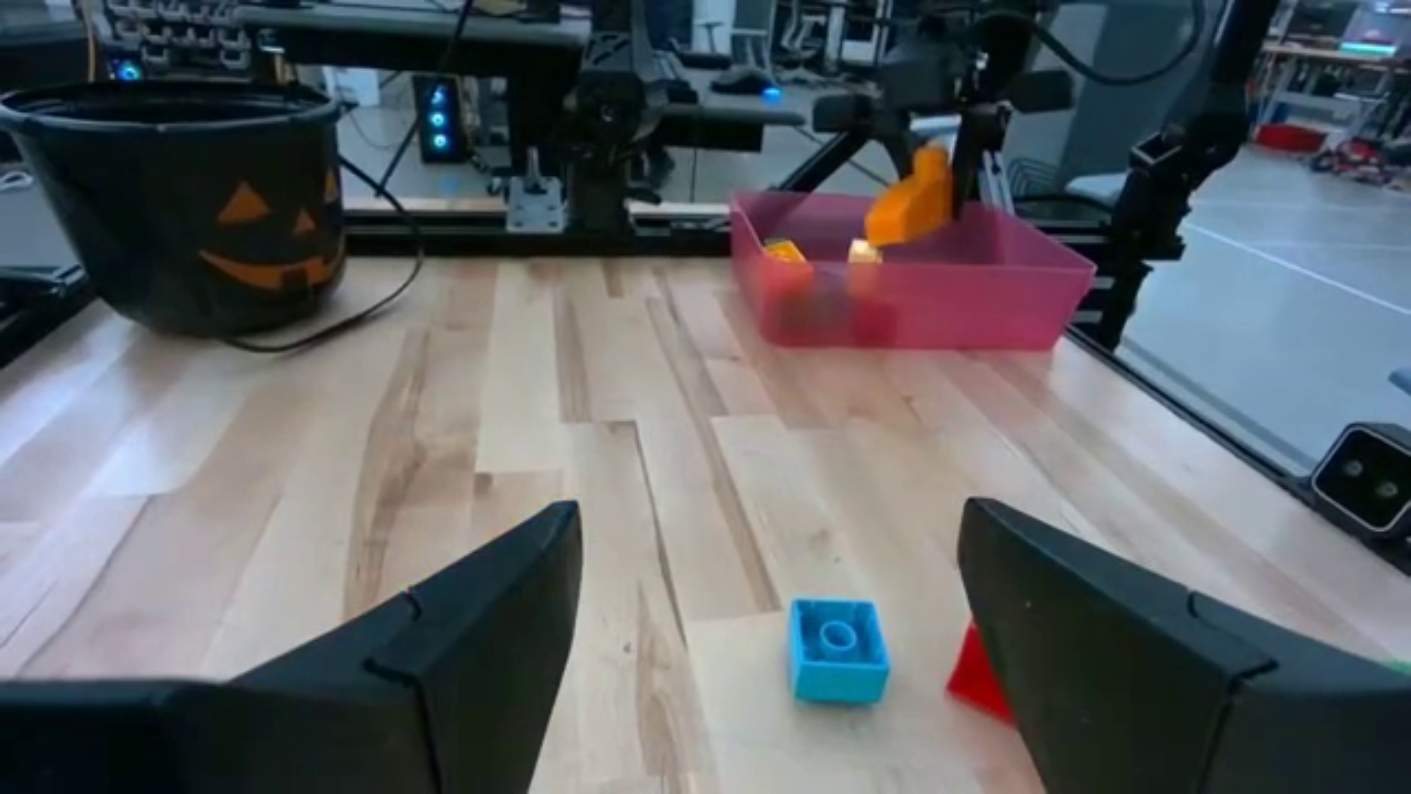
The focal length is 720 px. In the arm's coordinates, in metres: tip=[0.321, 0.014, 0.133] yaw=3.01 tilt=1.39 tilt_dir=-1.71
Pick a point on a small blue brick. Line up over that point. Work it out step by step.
Small blue brick: at (838, 649)
Spot straight below the gripper: below the picture
Offset right in the picture ≈ 0.044 m
Offset up in the picture ≈ 0.093 m
Picture right, in the arm's axes = (cos(yaw), sin(yaw)) = (cos(3.01), sin(3.01)) = (-0.991, 0.131)
Picture up, in the arm's axes = (-sin(yaw), cos(yaw)) = (-0.131, -0.991)
Move = offset right × picture right + offset up × picture up = 0.044 × (-0.991, 0.131) + 0.093 × (-0.131, -0.991) = (-0.056, -0.086) m
Target = tip + move = (0.321, 0.014) + (-0.056, -0.086) = (0.265, -0.072) m
Length of the move = √((-0.056)² + (-0.086)²) = 0.103 m
Lined up before moving (within 0.02 m)? 0.103 ≥ 0.02, so no
